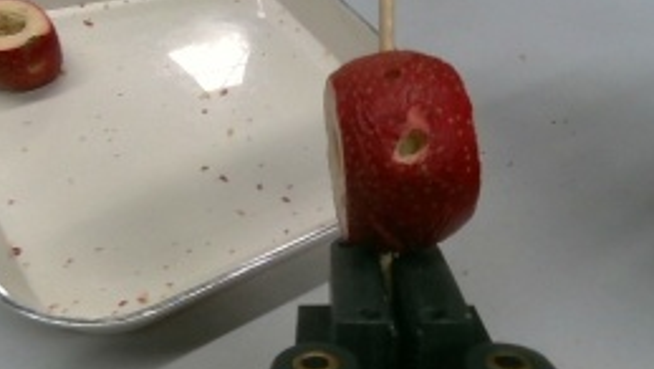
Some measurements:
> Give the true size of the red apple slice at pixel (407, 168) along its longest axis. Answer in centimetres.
2.9cm.
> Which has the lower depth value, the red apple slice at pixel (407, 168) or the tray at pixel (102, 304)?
The red apple slice.
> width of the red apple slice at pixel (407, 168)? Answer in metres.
0.019m.
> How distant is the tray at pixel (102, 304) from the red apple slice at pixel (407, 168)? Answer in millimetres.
97mm.
